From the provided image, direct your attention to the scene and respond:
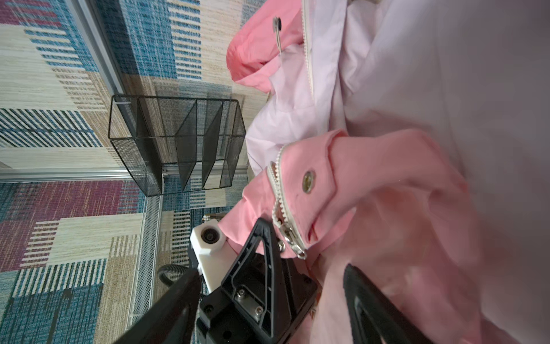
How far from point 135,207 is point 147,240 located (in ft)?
0.477

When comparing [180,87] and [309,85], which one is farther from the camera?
[180,87]

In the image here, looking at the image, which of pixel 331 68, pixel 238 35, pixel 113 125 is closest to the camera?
pixel 331 68

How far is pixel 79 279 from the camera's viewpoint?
606 millimetres

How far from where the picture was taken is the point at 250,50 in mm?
439

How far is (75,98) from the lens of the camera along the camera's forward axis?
49.1cm

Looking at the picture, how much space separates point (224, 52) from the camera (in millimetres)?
476

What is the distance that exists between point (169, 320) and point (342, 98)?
0.227 metres

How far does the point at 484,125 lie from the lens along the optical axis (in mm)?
111

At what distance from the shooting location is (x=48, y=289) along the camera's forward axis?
57.8 cm

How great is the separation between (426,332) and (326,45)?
232mm

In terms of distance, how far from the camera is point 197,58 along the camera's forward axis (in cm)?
47.7

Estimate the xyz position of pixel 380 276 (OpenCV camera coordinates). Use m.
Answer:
(0.048, 0.044, 0.085)

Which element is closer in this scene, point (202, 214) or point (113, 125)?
point (113, 125)

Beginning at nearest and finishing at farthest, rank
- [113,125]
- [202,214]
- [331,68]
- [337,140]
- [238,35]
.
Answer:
1. [337,140]
2. [331,68]
3. [238,35]
4. [113,125]
5. [202,214]

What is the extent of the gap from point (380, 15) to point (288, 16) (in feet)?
0.651

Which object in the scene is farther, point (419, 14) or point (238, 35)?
point (238, 35)

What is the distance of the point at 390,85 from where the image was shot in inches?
6.40

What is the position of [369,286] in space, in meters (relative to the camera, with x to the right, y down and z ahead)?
(0.039, 0.044, 0.078)

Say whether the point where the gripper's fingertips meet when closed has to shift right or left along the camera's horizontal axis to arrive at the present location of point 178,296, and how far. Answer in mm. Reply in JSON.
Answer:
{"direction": "left", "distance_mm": 35}

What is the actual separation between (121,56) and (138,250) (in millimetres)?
580

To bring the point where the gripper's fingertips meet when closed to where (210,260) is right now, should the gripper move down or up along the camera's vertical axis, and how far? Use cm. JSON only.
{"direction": "down", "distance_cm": 4.2}

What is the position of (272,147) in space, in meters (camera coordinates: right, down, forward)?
(0.002, -0.042, 0.389)

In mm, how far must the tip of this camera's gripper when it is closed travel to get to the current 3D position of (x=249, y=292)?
87

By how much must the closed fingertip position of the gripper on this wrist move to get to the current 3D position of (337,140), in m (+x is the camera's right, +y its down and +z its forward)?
(0.037, -0.066, 0.013)

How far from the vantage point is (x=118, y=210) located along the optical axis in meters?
0.724

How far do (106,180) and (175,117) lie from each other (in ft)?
1.419
